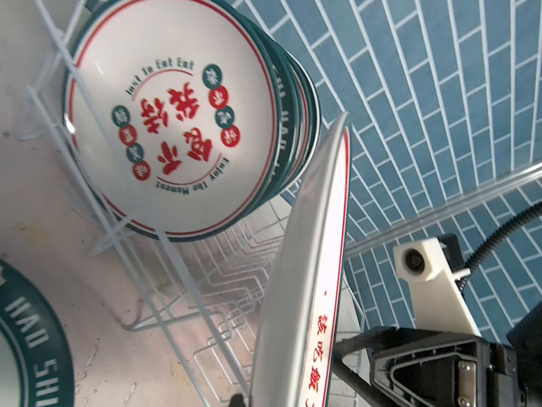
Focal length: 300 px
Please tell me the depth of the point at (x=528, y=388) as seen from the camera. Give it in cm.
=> Maybe 22.1 cm.
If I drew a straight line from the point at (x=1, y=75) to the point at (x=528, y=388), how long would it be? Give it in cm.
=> Estimated: 49.8 cm.
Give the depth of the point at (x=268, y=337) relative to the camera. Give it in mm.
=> About 79 mm from the camera.
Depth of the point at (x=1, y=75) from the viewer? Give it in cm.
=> 26.9 cm, roughly.
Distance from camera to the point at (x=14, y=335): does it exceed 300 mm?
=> nope
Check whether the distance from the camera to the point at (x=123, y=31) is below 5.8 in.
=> nope
